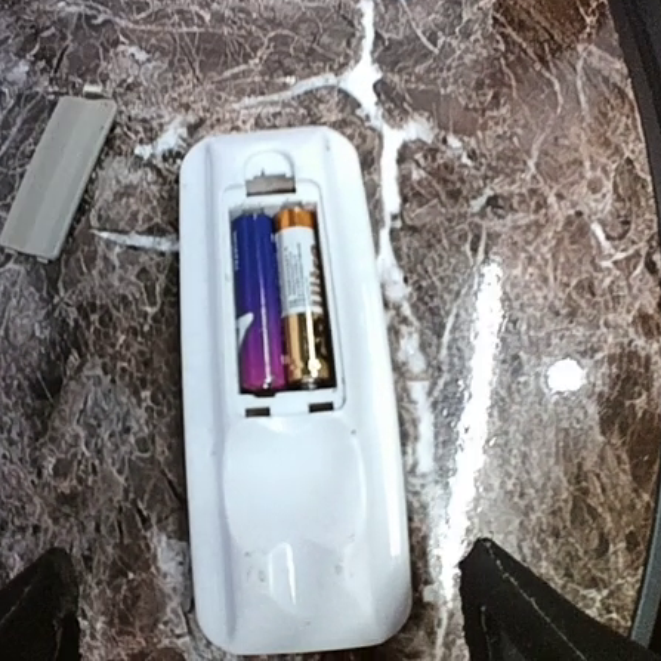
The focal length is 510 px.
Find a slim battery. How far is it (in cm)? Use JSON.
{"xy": [253, 231], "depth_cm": 12.1}
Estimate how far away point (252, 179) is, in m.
0.124
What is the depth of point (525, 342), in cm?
12.7
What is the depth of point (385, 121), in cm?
15.2
